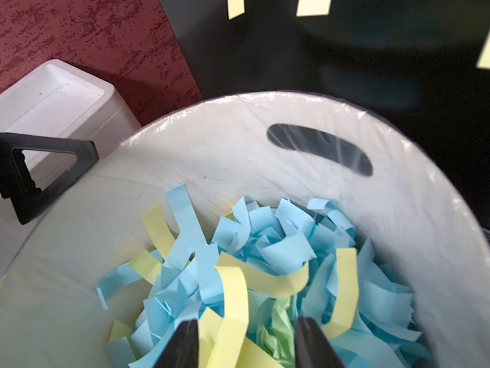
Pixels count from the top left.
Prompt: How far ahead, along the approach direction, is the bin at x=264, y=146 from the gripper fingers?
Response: 0.178 metres

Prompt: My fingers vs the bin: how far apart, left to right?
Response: right 0.016 metres

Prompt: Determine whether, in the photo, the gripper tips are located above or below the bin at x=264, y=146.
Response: below

